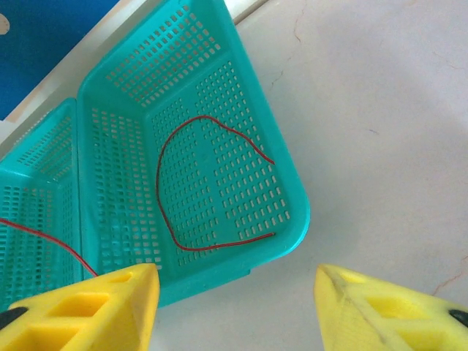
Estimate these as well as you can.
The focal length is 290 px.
Aligning the TCP with the rt basket at pixel 180,67 requires a shift to the left.
In camera coordinates, the rt basket at pixel 180,67 has a depth of 43.7cm.
